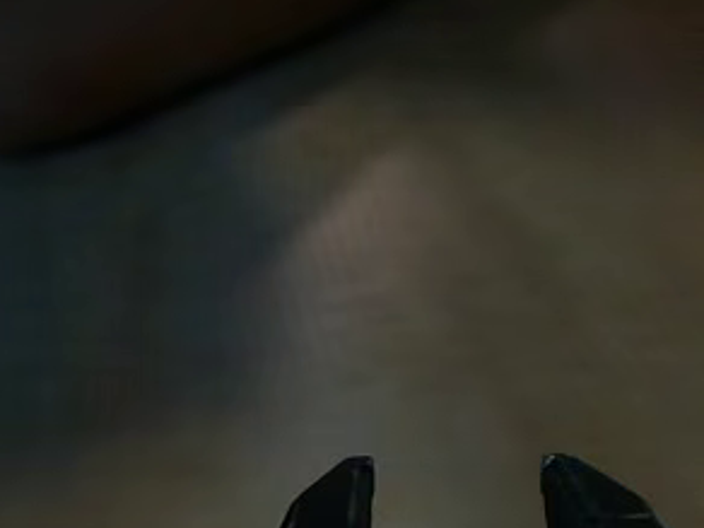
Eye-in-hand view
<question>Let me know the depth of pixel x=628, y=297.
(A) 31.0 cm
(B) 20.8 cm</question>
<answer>(B) 20.8 cm</answer>
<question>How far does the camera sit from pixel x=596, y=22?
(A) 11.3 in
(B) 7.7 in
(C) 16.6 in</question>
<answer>(A) 11.3 in</answer>
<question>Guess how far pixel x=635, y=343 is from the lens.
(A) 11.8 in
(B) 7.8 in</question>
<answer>(B) 7.8 in</answer>
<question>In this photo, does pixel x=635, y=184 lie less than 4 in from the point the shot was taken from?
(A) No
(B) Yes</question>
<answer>(A) No</answer>
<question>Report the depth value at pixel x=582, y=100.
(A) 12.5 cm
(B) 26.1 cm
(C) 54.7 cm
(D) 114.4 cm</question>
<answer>(B) 26.1 cm</answer>
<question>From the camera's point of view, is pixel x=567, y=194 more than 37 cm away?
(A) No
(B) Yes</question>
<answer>(A) No</answer>
